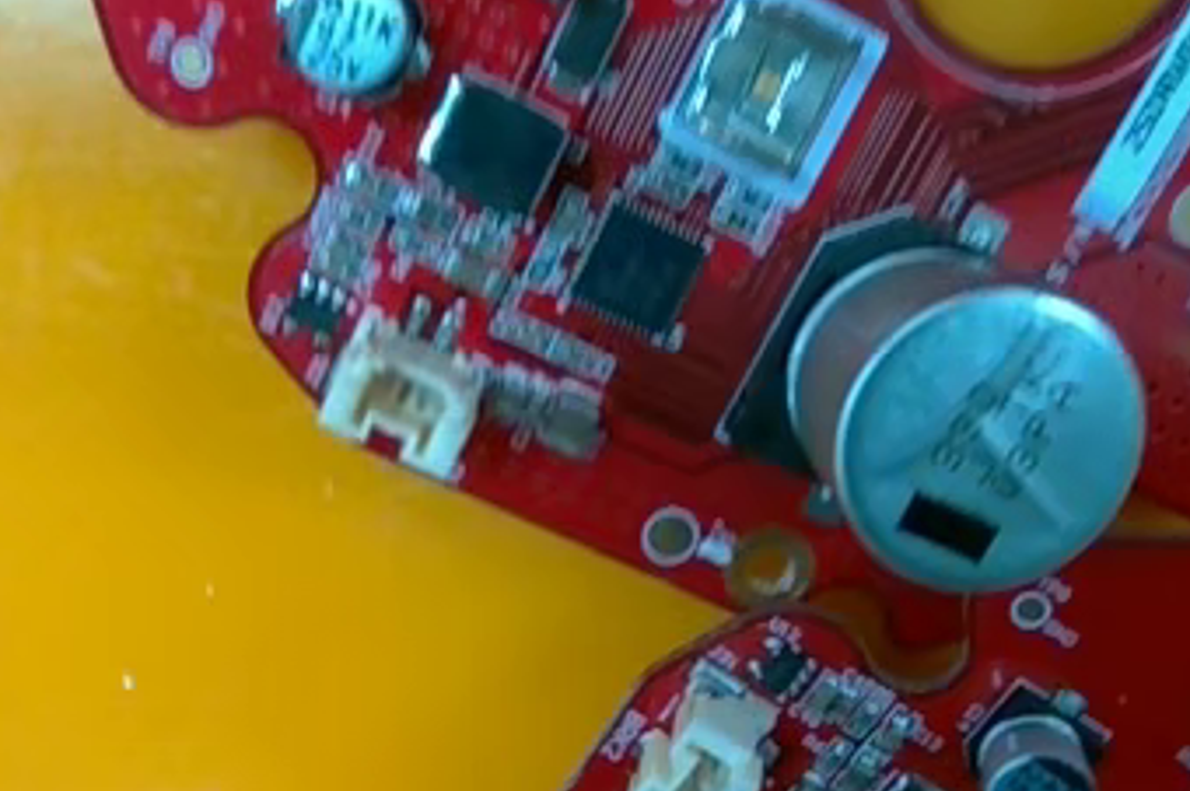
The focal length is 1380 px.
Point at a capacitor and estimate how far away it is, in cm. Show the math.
Position in the image: (946, 418)
Edges: (881, 264), (1064, 562)
Size in the image = √((1064 - 881)² + (562 - 264)²) = 350 px
Actual size ≈ 1.9 cm
Depth = focal length · actual size / size in the image = 1380 · 1.9 / 350 = 7.5 cm
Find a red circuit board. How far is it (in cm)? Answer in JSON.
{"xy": [1163, 666], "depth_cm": 9.0}
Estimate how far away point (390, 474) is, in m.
0.094
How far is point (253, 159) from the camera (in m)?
0.089
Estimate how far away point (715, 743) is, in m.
0.090
